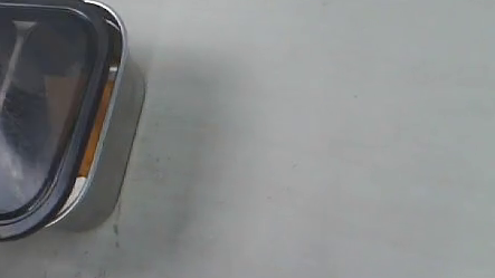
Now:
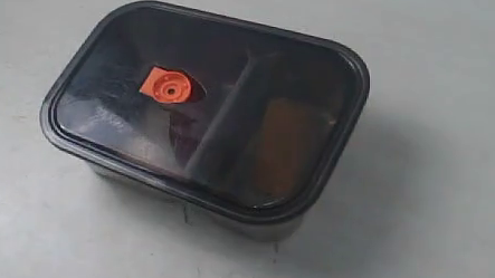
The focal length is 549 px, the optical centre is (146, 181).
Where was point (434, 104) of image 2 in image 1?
[233, 15]
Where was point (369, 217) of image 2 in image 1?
[196, 164]
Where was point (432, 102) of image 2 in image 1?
[231, 13]
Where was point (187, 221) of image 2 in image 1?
hidden
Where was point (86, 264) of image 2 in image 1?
out of view
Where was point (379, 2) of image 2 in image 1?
out of view
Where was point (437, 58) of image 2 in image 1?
out of view
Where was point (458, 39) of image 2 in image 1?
out of view
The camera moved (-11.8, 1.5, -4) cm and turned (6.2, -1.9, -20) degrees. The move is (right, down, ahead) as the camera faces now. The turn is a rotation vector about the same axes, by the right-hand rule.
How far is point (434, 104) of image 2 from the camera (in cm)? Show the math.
Match in image 1: (233, 15)
Lens distortion: small
With the camera's turn undone = (233, 15) rotated by (-6.2, 1.9, 20) degrees = (290, 118)
Parallax in x = 290 − 434 = -144 px
Pixels from centre = 290 − 146 = 144 px
Depth = (focal length × move right − pixels from centre × move ahead) / parallax = (549 × (-11.8) − 144 × (-4)) / (-144) = (-6478.2 − (-576)) / (-144) = -5902.2 / (-144) = 41.0 cm
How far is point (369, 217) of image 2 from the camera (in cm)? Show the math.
Match in image 1: (196, 164)
Lens distortion: small
With the camera's turn undone = (196, 164) rotated by (-6.2, 1.9, 20) degrees = (207, 244)
Parallax in x = 207 − 369 = -162 px
Pixels from centre = 207 − 146 = 61 px
Depth = (focal length × move right − pixels from centre × move ahead) / parallax = (549 × (-11.8) − 61 × (-4)) / (-162) = (-6478.2 − (-244)) / (-162) = -6234.2 / (-162) = 38.5 cm
